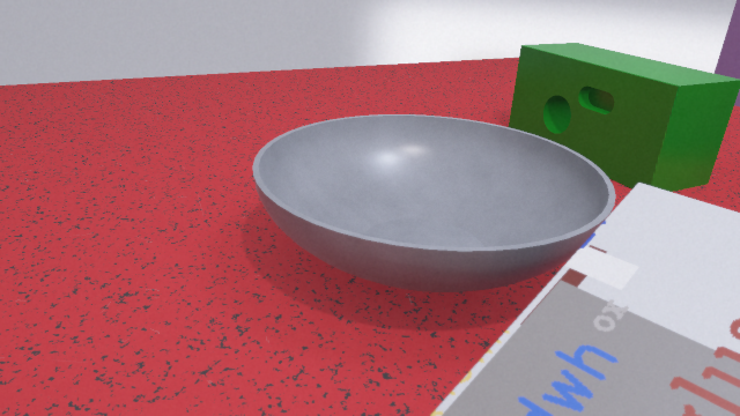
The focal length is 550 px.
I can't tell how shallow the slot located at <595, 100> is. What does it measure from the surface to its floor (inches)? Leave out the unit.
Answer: 0.4
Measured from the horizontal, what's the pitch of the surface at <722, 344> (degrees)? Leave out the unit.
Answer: 17
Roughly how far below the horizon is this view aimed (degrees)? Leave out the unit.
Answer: 26
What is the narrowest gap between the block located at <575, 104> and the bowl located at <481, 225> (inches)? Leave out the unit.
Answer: 4.0
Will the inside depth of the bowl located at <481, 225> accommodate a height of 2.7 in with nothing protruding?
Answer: no
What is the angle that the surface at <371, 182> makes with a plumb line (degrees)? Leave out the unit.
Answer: 55
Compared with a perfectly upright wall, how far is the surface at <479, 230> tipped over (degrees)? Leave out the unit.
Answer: 64
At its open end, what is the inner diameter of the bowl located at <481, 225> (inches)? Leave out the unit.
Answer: 6.8
